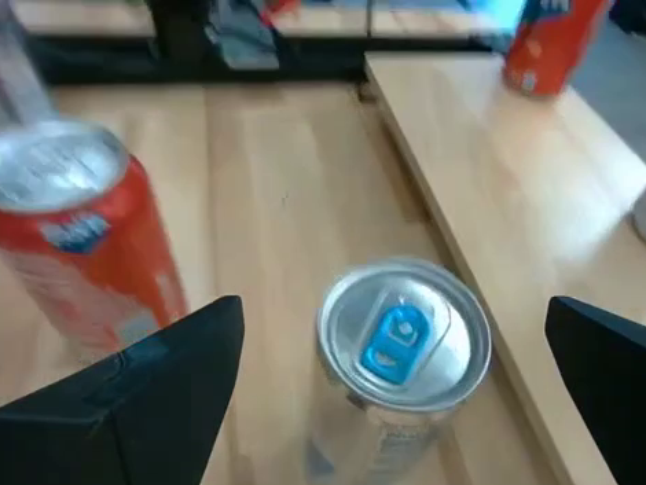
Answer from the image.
1. After a quarter turn to the right, which edge would the red can at (x=69, y=220) be closer to, the top or bottom?
top
2. If the image is turned a quarter turn counterclockwise, does the red can at (x=69, y=220) end up higher or lower than the silver can at (x=404, y=341)?
lower
